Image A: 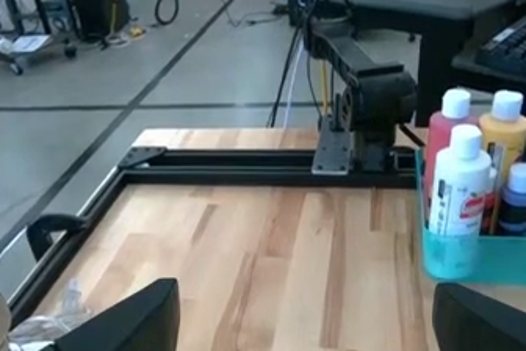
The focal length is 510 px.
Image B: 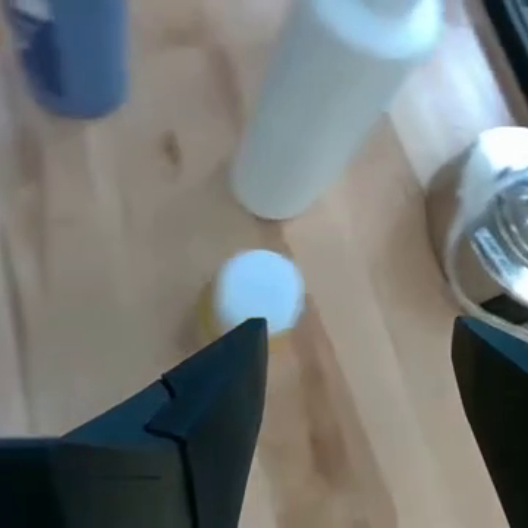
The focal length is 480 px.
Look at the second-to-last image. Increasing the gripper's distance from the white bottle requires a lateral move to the left.
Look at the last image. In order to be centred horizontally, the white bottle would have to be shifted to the left.
